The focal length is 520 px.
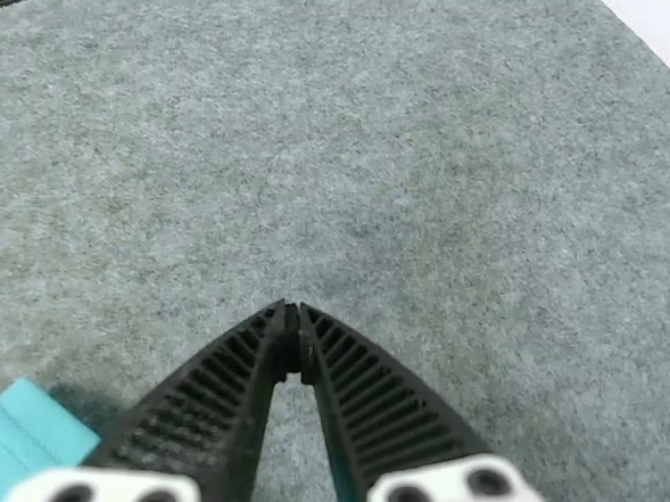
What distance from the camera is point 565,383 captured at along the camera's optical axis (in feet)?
0.69

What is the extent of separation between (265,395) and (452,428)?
0.04 meters

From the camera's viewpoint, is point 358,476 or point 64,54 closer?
point 358,476

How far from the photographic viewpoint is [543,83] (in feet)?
0.88

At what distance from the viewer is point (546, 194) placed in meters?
0.24

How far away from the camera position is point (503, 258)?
0.23m

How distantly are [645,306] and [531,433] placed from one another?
77mm

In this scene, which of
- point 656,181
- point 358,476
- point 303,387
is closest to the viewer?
point 358,476

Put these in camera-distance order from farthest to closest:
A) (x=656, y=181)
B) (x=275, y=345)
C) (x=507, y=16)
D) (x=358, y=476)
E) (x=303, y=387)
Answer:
1. (x=507, y=16)
2. (x=656, y=181)
3. (x=303, y=387)
4. (x=275, y=345)
5. (x=358, y=476)

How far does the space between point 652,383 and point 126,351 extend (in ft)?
0.70

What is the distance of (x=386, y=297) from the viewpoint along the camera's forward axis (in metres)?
0.22

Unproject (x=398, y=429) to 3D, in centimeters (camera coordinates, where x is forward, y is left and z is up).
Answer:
(9.1, -1.1, -3.2)

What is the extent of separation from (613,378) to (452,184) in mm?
106

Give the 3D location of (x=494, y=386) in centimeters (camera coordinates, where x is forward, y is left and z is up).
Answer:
(20.8, -6.4, -5.4)

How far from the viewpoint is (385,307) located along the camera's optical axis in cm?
21.9

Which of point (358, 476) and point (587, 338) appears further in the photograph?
point (587, 338)

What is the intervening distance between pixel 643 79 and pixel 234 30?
0.711 feet

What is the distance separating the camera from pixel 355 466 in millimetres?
85

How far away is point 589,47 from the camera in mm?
280

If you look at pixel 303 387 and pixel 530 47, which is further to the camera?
pixel 530 47

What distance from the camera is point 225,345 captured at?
113mm

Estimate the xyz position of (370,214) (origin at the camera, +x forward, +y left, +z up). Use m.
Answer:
(0.235, -0.016, 0.017)

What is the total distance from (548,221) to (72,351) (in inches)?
8.31
